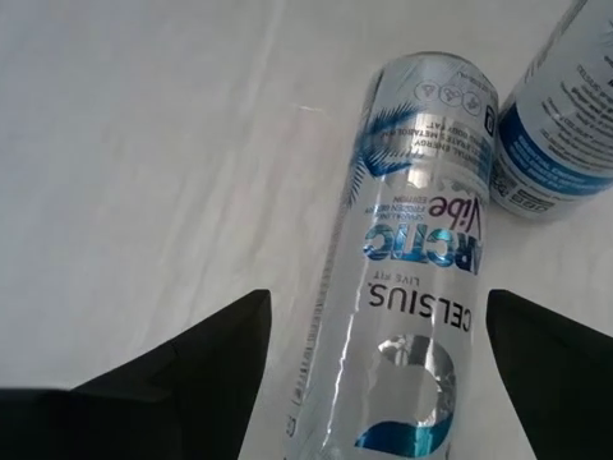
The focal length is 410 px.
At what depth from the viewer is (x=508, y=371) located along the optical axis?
0.090 meters

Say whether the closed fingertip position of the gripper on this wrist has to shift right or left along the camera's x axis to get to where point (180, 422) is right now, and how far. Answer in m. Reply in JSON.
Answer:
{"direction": "left", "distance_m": 0.037}

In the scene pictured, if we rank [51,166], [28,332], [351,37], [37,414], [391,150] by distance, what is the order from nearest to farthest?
1. [37,414]
2. [391,150]
3. [28,332]
4. [51,166]
5. [351,37]

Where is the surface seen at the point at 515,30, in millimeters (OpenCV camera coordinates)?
(120, -115, 227)

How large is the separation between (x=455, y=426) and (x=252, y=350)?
0.071 meters

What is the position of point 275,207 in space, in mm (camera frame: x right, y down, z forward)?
(-14, -10, 195)

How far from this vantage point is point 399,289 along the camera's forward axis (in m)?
0.124

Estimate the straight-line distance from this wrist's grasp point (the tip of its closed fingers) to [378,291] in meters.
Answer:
0.017

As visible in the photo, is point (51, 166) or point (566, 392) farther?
point (51, 166)

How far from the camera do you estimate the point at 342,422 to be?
11.5 cm

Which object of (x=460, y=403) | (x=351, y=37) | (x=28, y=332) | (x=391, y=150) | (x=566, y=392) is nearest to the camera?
(x=566, y=392)

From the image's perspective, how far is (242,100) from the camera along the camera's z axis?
0.215m

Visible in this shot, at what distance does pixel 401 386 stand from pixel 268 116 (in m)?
0.147

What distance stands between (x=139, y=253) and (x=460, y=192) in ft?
0.454

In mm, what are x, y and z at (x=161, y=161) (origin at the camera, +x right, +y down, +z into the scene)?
(-69, -33, 204)

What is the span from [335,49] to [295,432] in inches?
7.44

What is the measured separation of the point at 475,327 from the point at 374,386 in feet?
0.263

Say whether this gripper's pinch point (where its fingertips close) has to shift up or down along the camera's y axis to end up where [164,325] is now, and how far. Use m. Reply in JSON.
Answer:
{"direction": "down", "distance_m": 0.020}

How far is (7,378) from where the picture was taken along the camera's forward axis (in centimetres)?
17.3

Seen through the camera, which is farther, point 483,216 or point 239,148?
point 239,148

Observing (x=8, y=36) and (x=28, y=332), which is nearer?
(x=28, y=332)

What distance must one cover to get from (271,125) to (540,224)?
0.140m

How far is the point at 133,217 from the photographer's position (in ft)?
0.639

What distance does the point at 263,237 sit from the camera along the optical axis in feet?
0.624

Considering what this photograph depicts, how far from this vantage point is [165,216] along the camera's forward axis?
7.66 inches

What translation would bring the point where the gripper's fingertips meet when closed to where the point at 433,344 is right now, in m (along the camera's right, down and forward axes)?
(0.019, 0.014, 0.011)

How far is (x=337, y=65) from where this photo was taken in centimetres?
22.1
